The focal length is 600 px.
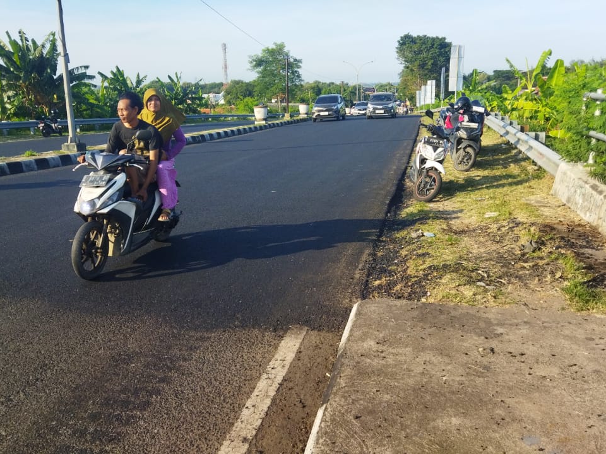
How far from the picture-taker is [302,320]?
3835 millimetres

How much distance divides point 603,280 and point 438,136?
4510 mm

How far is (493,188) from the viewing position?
8522 mm

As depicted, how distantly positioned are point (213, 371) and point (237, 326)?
2.13 feet

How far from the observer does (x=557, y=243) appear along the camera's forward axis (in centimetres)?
514

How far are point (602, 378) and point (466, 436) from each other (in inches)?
33.5

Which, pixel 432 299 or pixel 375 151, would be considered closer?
pixel 432 299

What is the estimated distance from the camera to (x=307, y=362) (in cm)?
323

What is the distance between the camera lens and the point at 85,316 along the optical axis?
3.86 metres

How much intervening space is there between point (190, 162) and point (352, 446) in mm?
11111

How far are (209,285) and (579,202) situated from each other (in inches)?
154

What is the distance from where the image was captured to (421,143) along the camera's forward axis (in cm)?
811

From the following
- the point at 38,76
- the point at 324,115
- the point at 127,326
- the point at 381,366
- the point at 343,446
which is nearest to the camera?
the point at 343,446

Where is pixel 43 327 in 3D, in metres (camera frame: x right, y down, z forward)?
(-1.61, 0.62, 3.66)

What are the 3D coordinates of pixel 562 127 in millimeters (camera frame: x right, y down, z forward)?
(2999, -1157, 7141)

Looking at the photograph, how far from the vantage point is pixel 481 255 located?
5.02 metres

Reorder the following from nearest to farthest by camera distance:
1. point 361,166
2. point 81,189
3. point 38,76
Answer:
1. point 81,189
2. point 361,166
3. point 38,76

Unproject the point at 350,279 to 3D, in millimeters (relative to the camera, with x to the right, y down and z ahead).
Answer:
(359, 404, 4650)

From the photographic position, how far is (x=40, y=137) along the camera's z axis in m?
21.0

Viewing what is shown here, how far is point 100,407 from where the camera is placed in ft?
8.93

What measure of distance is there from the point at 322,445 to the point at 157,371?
45.2 inches

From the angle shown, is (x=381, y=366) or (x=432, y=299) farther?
(x=432, y=299)

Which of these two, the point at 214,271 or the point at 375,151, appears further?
the point at 375,151
